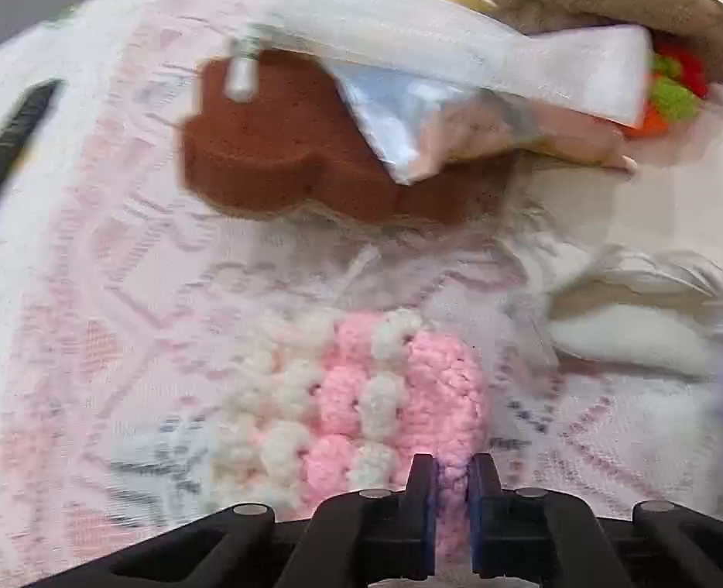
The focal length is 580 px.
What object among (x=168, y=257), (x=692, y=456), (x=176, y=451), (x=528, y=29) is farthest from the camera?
(x=168, y=257)

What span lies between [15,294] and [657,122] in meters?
0.316

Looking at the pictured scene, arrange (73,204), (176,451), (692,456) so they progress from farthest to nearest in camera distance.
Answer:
1. (73,204)
2. (176,451)
3. (692,456)

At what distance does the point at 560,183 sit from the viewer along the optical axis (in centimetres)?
21.6

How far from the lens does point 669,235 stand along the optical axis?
0.193 m

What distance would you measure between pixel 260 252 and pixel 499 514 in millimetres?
161

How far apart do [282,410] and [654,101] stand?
186 millimetres

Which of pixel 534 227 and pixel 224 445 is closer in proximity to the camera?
pixel 224 445

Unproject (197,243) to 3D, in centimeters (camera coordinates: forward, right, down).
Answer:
(24.3, -7.2, -2.2)

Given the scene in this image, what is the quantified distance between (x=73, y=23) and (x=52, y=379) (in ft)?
1.345

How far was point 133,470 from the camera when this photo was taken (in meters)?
0.191

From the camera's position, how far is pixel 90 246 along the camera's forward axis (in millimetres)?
263

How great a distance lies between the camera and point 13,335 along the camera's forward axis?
0.805 ft

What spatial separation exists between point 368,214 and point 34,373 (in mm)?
165

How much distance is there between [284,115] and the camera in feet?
0.626

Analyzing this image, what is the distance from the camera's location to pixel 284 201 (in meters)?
0.205

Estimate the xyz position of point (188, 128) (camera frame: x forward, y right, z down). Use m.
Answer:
(0.187, -0.061, -0.057)

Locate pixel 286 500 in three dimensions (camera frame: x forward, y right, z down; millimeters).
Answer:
(138, -20, 51)

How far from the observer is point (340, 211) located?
0.677 feet

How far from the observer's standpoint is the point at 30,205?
30.1 centimetres

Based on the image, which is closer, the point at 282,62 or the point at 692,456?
the point at 692,456

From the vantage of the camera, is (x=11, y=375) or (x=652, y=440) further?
(x=11, y=375)
